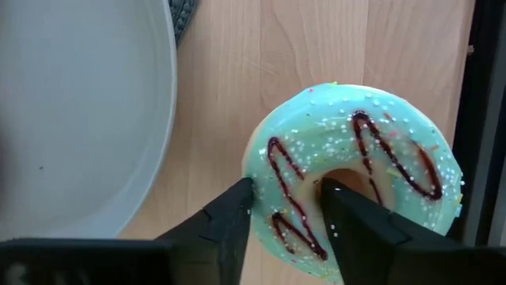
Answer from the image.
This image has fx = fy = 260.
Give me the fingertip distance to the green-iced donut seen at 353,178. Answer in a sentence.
The green-iced donut seen at 353,178 sits 0.031 meters from the gripper's fingertips.
